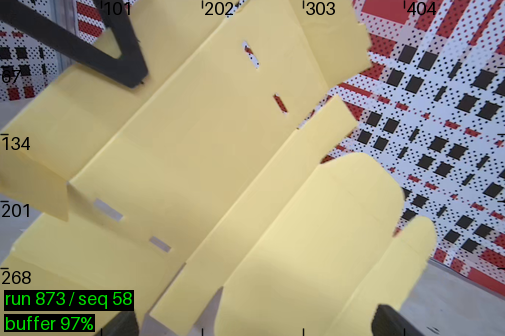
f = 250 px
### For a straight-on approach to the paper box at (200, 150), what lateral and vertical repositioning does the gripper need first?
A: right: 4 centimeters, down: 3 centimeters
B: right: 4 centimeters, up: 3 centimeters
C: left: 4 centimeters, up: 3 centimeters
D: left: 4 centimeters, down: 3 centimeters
C

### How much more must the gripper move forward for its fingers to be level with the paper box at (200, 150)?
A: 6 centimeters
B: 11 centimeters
B

